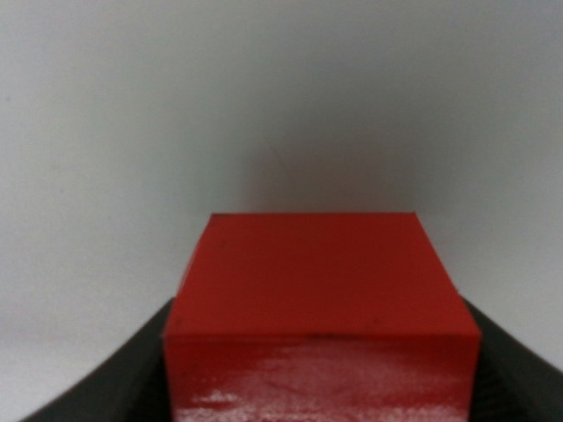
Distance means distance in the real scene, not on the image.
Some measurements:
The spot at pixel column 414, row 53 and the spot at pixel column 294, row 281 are 2.5 inches apart.
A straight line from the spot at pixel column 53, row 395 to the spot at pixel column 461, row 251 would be 4.9 inches long.
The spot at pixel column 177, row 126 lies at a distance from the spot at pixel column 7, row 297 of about 2.7 inches.
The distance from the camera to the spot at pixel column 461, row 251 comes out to 5.6 inches.
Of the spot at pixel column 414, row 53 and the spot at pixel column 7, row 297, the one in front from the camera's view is the spot at pixel column 414, row 53.
